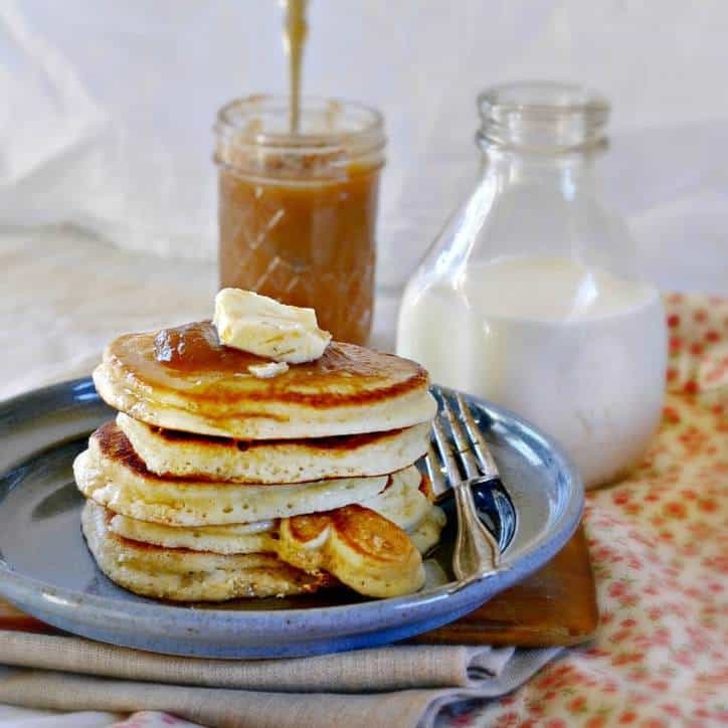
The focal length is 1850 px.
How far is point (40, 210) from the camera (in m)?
1.08
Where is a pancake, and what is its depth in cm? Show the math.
Location: (250, 400)
Opposite edges: (94, 376), (434, 403)
Span in the image = sqrt((434 - 94)**2 + (403 - 376)**2) = 341 px
Real span ~ 10.6 cm
Depth = focal length * real span / span in the image = 1850 * 10.6 / 341 = 57.5 cm
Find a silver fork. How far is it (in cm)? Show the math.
Location: (476, 471)
Opposite edges: (443, 394), (478, 577)
Span in the image = sqrt((478 - 443)**2 + (577 - 394)**2) = 186 px
Real span ~ 6.3 cm
Depth = focal length * real span / span in the image = 1850 * 6.3 / 186 = 62.7 cm
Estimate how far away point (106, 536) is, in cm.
59.5
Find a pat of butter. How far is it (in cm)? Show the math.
Location: (267, 327)
Opposite edges: (215, 309), (325, 347)
Span in the image = sqrt((325 - 215)**2 + (347 - 309)**2) = 116 px
Real span ~ 3.7 cm
Depth = focal length * real span / span in the image = 1850 * 3.7 / 116 = 59.0 cm
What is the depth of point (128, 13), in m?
1.03
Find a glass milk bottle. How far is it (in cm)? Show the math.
Location: (542, 288)
Opposite edges: (503, 85), (587, 484)
Span in the image = sqrt((587 - 503)**2 + (484 - 85)**2) = 408 px
Real span ~ 16.3 cm
Depth = focal length * real span / span in the image = 1850 * 16.3 / 408 = 73.9 cm
